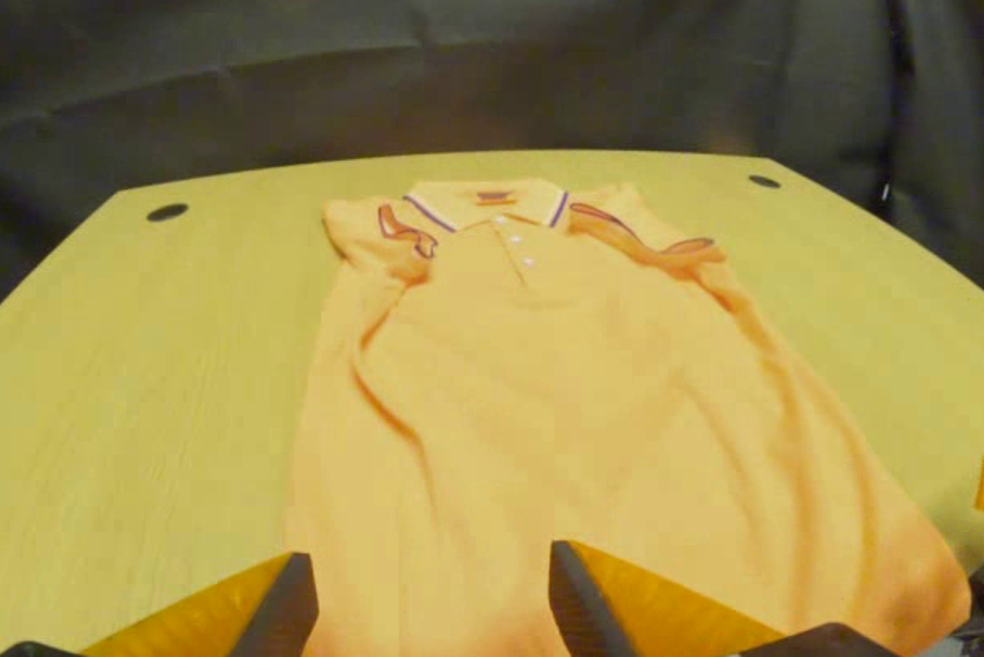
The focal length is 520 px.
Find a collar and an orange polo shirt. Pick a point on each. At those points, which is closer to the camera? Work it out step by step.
Collar: pixel (529, 200), depth ≈ 55.5 cm
Orange polo shirt: pixel (564, 395), depth ≈ 29.4 cm
Depths: 29.4 < 55.5
Answer: orange polo shirt
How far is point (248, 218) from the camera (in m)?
0.58
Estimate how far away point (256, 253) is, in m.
0.49
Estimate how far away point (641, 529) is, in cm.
20.9
